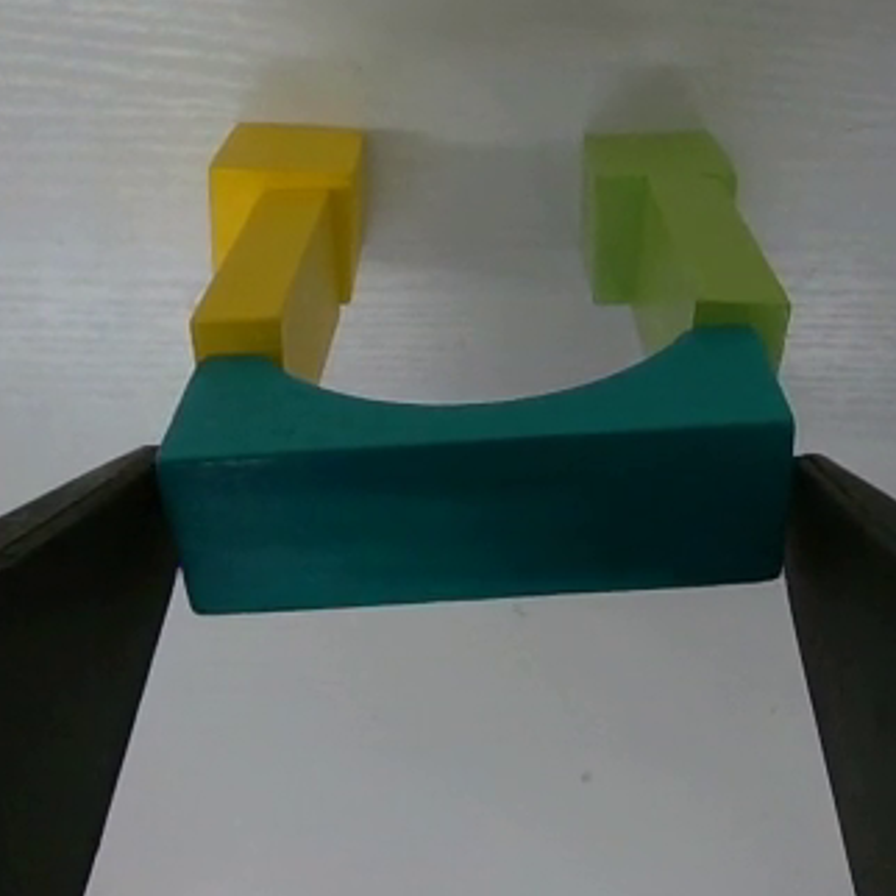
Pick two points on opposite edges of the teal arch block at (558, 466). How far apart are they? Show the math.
True span ≈ 7.5 cm
Edge pixels: (163, 490), (790, 452)
Apparent span = √((790 − 163)² + (490 − 452)²) = 628 px
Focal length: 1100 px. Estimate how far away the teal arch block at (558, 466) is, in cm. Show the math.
Distance = focal length × true span / apparent span = 1100 × 7.5 / 628 = 13.1 cm
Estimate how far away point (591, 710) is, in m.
0.282
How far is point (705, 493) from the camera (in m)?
0.134
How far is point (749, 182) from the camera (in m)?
0.216
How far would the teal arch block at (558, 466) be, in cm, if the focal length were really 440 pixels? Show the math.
Distance = focal length × true span / apparent span = 440 × 7.5 / 628 = 5.3 cm
